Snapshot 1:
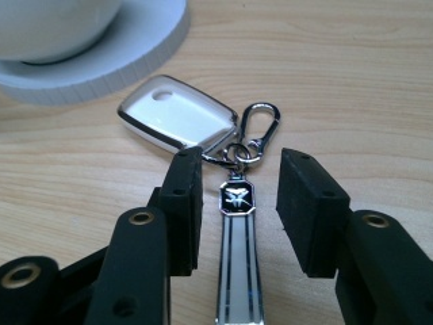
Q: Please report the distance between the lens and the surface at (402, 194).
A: That's 14.2 centimeters.
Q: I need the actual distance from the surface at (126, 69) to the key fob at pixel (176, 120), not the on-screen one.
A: About 6.3 centimeters.
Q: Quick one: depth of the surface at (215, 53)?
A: I'd say 21.2 centimeters.
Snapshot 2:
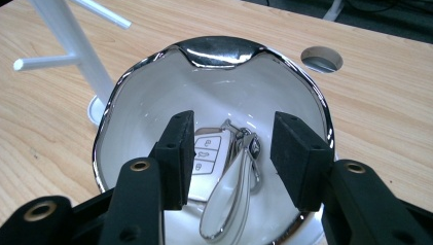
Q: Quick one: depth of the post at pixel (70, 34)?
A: The post at pixel (70, 34) sits about 16.2 centimeters away.
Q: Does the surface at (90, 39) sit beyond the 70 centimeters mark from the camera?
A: Nope
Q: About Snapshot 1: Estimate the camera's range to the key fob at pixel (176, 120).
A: Estimated at 16.1 centimeters.
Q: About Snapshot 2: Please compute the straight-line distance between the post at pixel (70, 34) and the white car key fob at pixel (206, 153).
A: About 13.4 centimeters, straight-line.
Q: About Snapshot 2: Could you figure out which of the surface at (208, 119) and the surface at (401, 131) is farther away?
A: It would be the surface at (401, 131).
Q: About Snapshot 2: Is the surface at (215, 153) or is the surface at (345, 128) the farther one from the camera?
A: The surface at (345, 128) sits farther back.
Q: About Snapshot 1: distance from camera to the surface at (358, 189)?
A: Around 14.5 centimeters.
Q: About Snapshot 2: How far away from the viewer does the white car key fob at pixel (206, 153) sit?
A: I'd estimate 17.3 centimeters.
